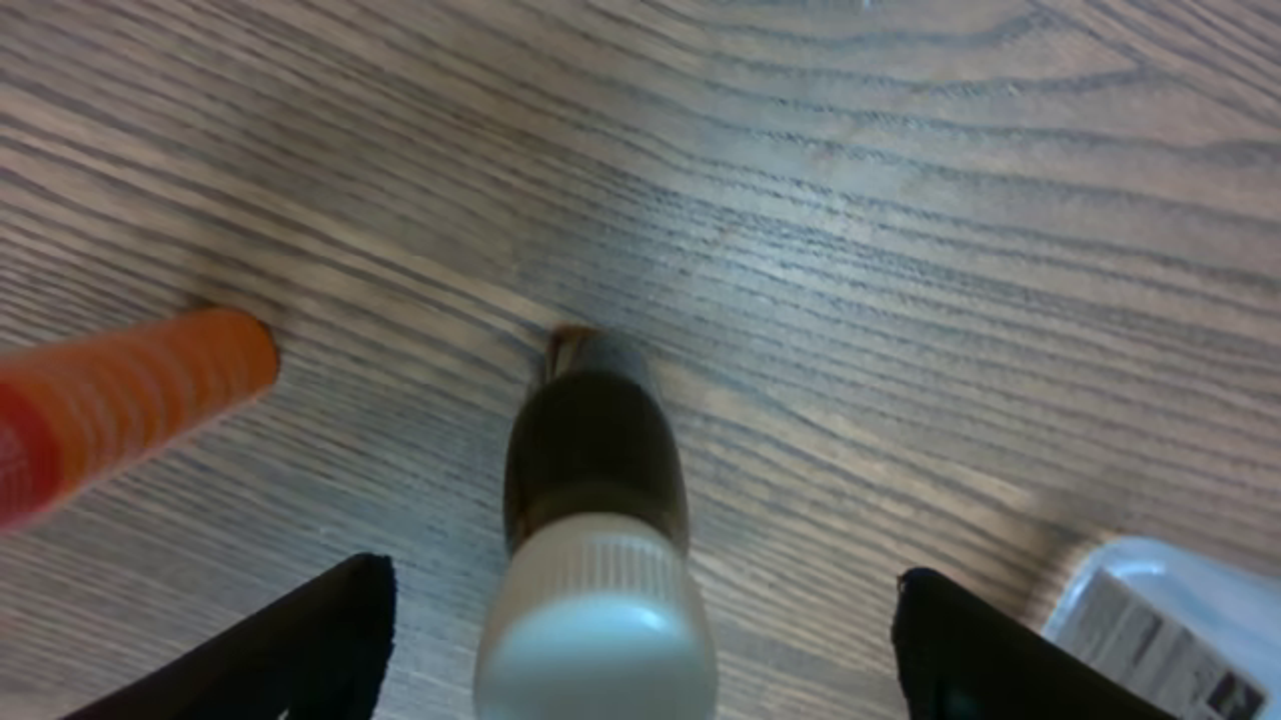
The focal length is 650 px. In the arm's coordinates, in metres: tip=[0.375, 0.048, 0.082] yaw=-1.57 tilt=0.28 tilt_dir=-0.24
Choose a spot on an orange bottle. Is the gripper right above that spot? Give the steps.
Orange bottle: pixel (105, 393)
Spot straight below the gripper: (636, 591)
Error right in the image ~ -0.093 m
Error up in the image ~ 0.023 m
Image right, in the arm's axes = (cos(yaw), sin(yaw)) = (cos(-1.57), sin(-1.57)) = (0.001, -1.000)
Image up, in the arm's axes = (-sin(yaw), cos(yaw)) = (1.000, 0.001)
Move = error right * image right + error up * image up = -0.093 * (0.001, -1.000) + 0.023 * (1.000, 0.001) = (0.023, 0.093) m
Target = tip + move = (0.375, 0.048) + (0.023, 0.093) = (0.398, 0.141) m
Length of the move = sqrt(0.023**2 + 0.093**2) = 0.096 m
Lined up (within 0.02 m)? 0.096 >= 0.02, so no
